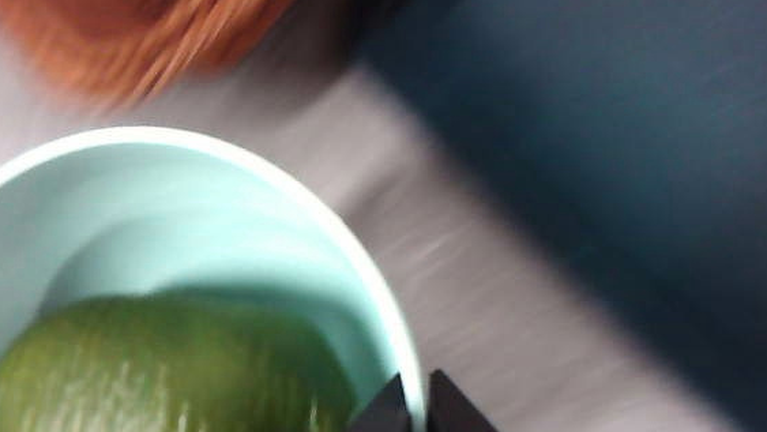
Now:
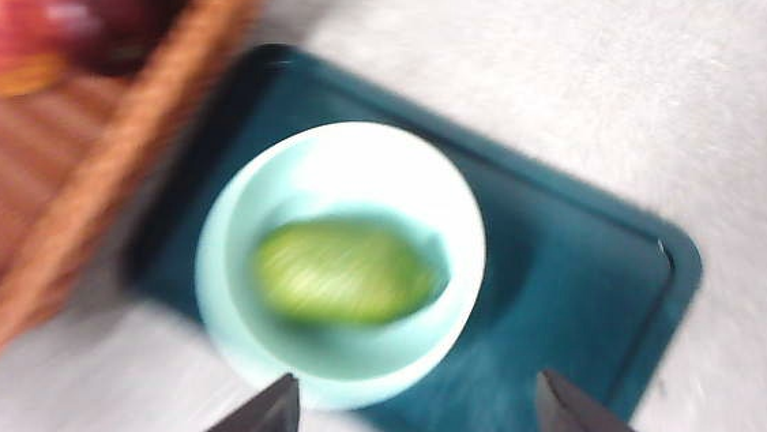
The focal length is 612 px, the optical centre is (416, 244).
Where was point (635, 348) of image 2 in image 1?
out of view
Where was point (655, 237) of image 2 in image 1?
out of view
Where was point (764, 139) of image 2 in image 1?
out of view
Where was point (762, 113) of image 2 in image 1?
out of view
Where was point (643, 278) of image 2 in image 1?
out of view
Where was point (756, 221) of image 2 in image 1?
out of view
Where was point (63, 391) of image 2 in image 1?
hidden
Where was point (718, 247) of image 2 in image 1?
out of view
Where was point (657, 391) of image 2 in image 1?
out of view
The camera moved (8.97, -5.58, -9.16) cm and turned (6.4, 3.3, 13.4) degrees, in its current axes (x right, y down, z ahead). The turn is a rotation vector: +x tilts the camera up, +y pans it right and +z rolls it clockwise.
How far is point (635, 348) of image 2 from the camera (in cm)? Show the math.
In image 1: out of view, so can't triangulate
Depth ≈ 29.0 cm
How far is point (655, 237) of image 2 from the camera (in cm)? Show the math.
In image 1: out of view, so can't triangulate
Depth ≈ 29.6 cm
